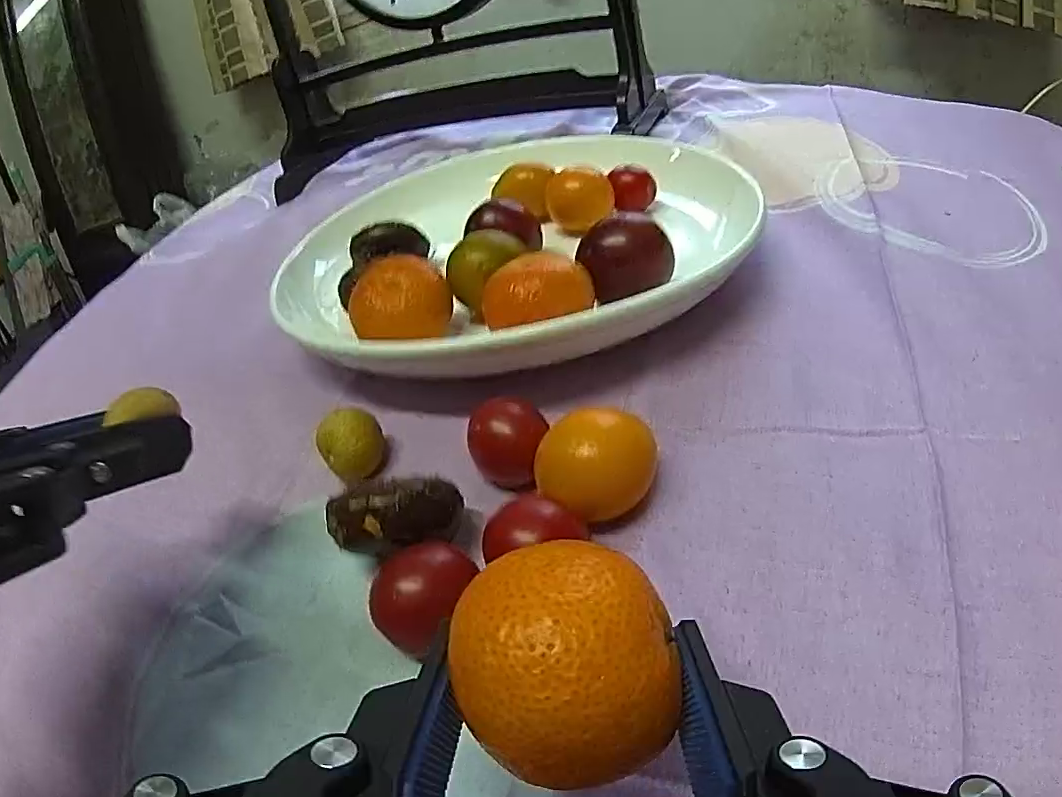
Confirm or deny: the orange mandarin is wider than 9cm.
No
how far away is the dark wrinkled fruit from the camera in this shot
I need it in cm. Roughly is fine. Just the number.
16
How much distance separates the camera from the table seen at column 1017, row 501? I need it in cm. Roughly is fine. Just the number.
17
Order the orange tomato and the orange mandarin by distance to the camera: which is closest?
orange mandarin
